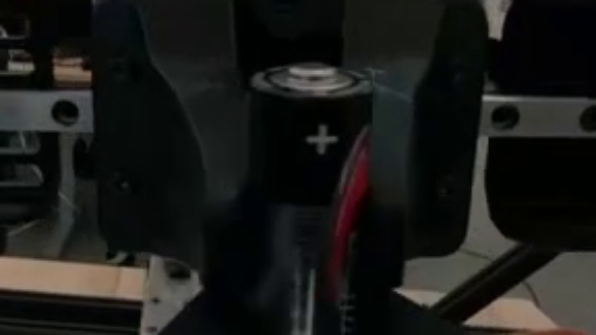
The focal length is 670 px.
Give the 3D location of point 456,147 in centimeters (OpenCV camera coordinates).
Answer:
(3.4, -0.4, 15.0)

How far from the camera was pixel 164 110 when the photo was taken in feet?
0.413

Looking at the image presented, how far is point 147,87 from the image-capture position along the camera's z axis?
131 mm

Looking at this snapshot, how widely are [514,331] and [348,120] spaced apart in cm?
57.3

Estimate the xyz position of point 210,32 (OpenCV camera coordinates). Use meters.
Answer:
(-0.019, -0.028, 0.139)

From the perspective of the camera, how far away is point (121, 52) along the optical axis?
0.137m

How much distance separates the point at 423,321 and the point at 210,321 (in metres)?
0.027

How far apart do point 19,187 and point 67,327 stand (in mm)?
437

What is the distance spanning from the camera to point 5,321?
55.7cm

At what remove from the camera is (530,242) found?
0.174 metres

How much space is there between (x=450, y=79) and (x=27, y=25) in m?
0.101

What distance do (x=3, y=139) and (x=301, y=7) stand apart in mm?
81

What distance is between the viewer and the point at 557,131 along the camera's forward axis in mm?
164

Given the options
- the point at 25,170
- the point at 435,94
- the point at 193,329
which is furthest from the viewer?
the point at 25,170

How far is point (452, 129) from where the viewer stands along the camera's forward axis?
0.149 meters

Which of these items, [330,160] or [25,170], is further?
[25,170]

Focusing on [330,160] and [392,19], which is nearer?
[330,160]

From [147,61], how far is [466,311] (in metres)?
0.517

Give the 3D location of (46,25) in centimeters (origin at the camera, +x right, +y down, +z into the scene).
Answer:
(-6.3, -3.6, 16.2)

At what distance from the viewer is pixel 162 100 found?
0.127m

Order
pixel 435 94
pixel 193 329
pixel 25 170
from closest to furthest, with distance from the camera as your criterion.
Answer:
pixel 193 329
pixel 435 94
pixel 25 170

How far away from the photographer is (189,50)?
0.135m

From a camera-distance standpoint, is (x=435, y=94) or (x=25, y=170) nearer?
(x=435, y=94)
